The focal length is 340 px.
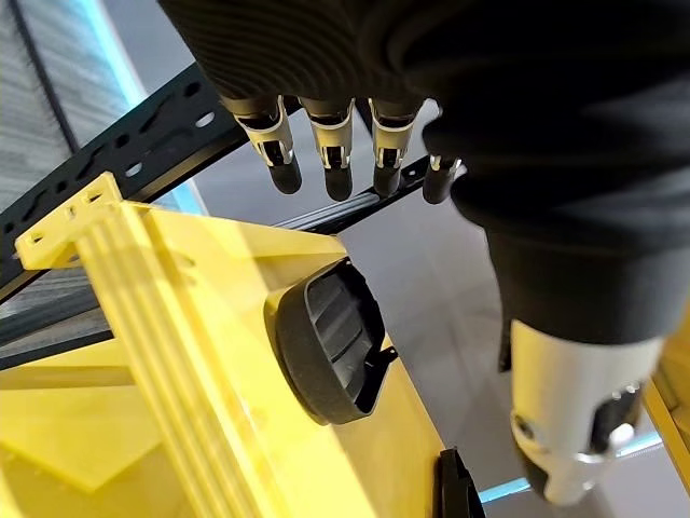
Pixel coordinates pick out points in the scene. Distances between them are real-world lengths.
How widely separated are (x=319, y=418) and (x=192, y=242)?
0.589 feet

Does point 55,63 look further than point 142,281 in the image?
Yes

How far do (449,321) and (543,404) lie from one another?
897 millimetres

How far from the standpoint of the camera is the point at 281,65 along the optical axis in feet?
0.243

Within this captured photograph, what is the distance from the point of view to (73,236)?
0.710ft

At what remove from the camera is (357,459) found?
0.329 metres

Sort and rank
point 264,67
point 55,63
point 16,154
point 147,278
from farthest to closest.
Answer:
point 55,63
point 16,154
point 147,278
point 264,67

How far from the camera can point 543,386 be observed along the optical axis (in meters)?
0.066

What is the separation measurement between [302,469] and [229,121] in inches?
9.21

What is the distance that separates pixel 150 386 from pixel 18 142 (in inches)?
38.84

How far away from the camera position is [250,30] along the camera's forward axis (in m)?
0.066

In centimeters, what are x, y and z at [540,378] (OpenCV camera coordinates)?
(3.7, 1.9, 6.6)

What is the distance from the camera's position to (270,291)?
319mm

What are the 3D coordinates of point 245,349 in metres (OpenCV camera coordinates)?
(-0.076, 0.050, 0.242)

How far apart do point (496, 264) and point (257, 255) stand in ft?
0.956

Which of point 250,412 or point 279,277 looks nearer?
point 250,412

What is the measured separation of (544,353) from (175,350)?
0.202m

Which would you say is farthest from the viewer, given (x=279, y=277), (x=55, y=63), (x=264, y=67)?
(x=55, y=63)

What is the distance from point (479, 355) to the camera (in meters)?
0.919

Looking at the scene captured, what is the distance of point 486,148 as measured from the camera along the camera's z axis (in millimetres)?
55

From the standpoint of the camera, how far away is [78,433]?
45.4cm

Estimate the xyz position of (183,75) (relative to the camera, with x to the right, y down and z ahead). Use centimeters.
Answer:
(-10.3, -12.6, 20.8)

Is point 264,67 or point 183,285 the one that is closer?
point 264,67
